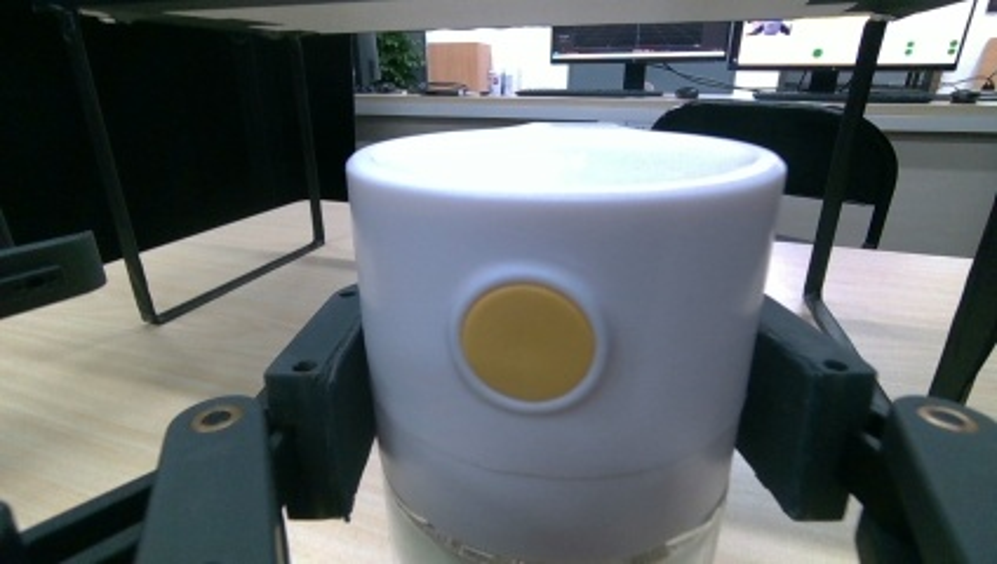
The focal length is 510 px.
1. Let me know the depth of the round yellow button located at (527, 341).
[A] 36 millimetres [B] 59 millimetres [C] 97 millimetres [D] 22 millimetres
[B]
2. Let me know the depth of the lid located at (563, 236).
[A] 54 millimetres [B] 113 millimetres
[A]
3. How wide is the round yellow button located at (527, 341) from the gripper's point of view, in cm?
1.5 centimetres
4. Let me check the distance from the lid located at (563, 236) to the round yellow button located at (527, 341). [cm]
1.3 centimetres
